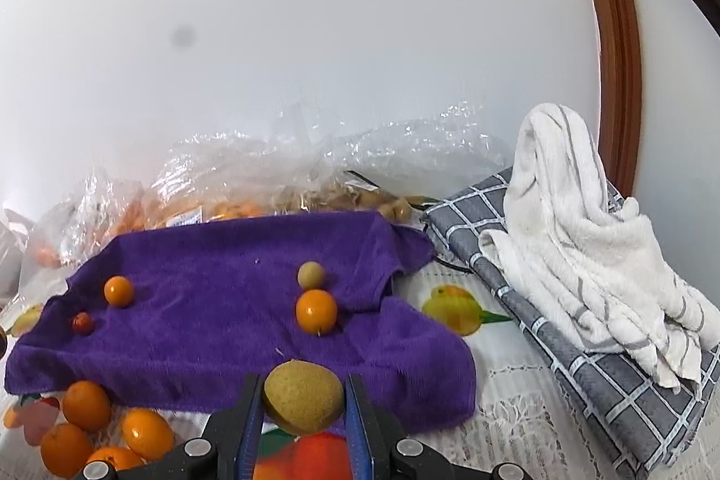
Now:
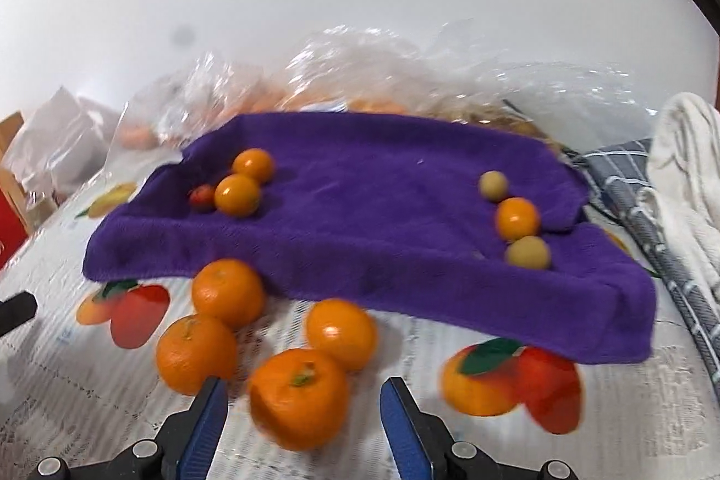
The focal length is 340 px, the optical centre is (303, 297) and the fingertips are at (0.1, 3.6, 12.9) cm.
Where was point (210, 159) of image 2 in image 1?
[89, 286]
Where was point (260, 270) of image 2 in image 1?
[107, 387]
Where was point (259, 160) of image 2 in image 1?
[120, 286]
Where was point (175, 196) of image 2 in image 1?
[62, 323]
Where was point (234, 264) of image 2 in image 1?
[86, 384]
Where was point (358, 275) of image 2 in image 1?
[167, 387]
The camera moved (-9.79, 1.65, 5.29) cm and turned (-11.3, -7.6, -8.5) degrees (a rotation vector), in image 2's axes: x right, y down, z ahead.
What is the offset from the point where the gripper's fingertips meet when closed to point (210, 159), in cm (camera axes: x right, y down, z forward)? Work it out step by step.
In image 1: (89, 286)
Lens distortion: too large to triangulate
Depth by eye ≈ 28.9 cm
Right of the camera ≈ -8.6 cm
Down from the camera ≈ -12.9 cm
From the fingertips = (right, down, depth) − fingertips = (-8.6, -12.9, 28.9) − (0.1, 3.6, 12.9) = (-8.7, -16.5, 16.0) cm
Would closing now pinch that exact spot? no
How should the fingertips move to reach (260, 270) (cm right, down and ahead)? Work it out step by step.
In image 1: (107, 387)
Lens distortion: too large to triangulate
Depth by eye ≈ 18.8 cm
Right of the camera = (x − centre x) × depth / focal length = (260 − 303) × 18.8 / 340 = -2.4 cm
Down from the camera = (y − centre y) × depth / focal length = (270 − 297) × 18.8 / 340 = -1.5 cm
From the fingertips = (right, down, depth) − fingertips = (-2.4, -1.5, 18.8) − (0.1, 3.6, 12.9) = (-2.5, -5.1, 5.9) cm
Would closing now pinch that exact spot? no
